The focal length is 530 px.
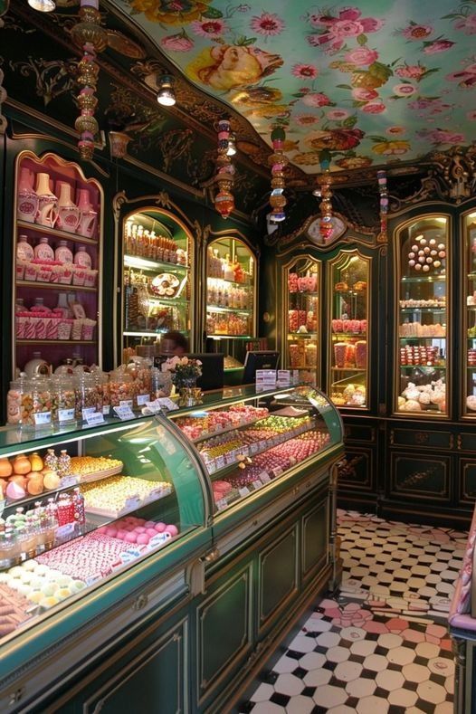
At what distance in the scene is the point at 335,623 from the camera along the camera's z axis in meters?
3.64

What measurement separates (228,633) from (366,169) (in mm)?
5052

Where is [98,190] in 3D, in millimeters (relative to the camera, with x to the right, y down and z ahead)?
(-1053, -1254, 4004)

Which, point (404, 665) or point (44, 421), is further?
point (404, 665)

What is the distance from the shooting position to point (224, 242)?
6215mm

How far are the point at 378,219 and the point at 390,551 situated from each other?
11.9 ft

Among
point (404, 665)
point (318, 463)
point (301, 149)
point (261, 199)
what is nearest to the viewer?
point (404, 665)

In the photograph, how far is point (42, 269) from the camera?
3.59 m

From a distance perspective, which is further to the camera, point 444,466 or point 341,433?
point 444,466

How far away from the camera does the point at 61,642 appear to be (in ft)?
5.18

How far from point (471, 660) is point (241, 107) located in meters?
4.02

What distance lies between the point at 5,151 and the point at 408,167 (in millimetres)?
4318

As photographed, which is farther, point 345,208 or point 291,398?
point 345,208

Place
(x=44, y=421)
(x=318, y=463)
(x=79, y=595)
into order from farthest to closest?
(x=318, y=463), (x=44, y=421), (x=79, y=595)

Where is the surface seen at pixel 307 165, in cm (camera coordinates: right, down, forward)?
(77, -215, 595)

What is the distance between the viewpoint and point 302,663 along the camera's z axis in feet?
10.4

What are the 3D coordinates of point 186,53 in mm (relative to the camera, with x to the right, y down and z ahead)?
(-333, -1976, 3465)

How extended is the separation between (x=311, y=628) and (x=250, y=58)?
383 centimetres

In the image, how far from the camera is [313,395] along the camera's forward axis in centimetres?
436

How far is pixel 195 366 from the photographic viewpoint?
126 inches

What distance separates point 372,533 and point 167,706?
149 inches

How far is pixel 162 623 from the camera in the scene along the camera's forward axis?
6.82ft

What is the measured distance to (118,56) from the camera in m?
3.43
